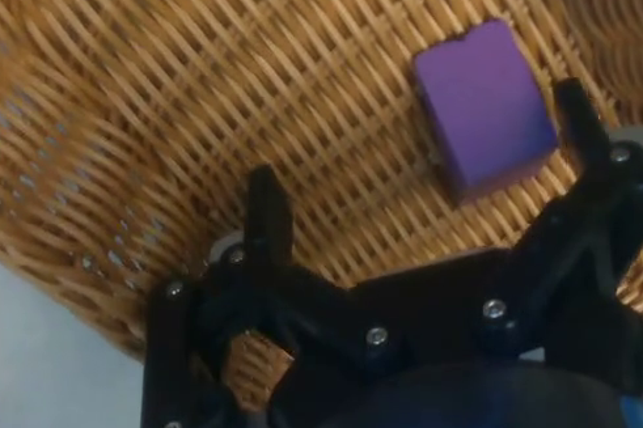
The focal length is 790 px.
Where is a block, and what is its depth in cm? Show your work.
Pixel: (482, 94)
Edges: (433, 127), (538, 90)
Size in the image = sqrt((538 - 433)^2 + (127 - 90)^2) = 111 px
Actual size ≈ 3.2 cm
Distance from the camera = focal length * actual size / size in the image = 790 * 3.2 / 111 = 22.8 cm
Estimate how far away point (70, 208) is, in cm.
22.1
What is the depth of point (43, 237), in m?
0.211
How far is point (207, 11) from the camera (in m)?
0.230
